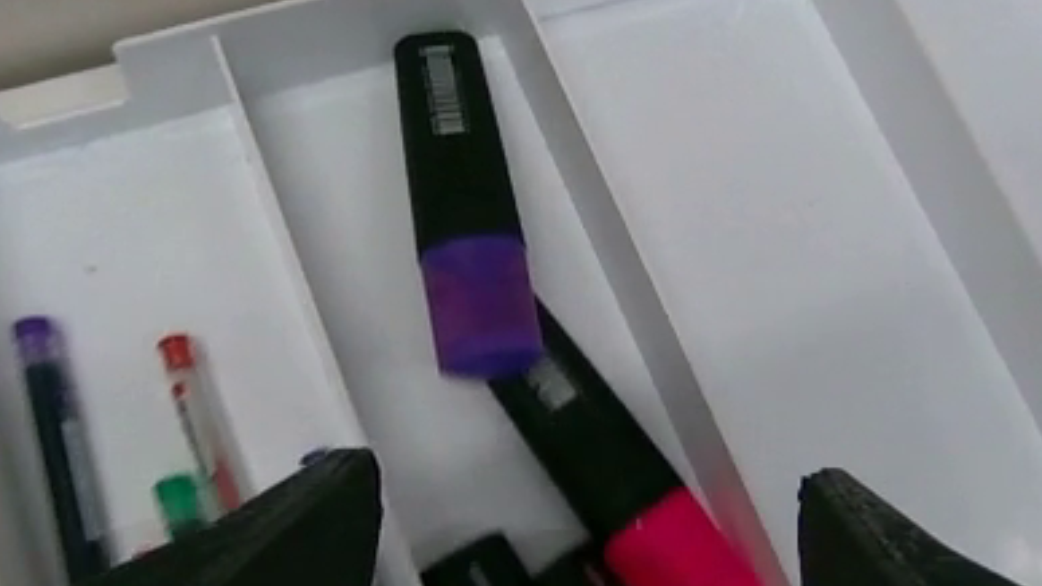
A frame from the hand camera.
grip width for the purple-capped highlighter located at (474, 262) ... 1.0 inches
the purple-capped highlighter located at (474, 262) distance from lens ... 10.3 inches
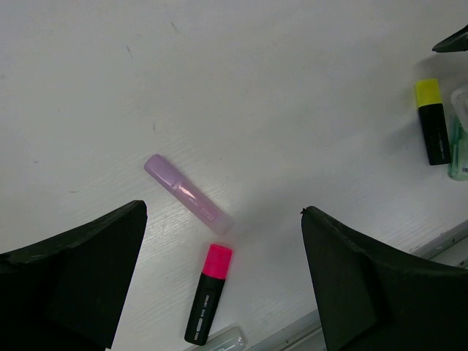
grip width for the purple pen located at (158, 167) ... 0.9 inches
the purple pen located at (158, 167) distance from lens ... 12.5 inches
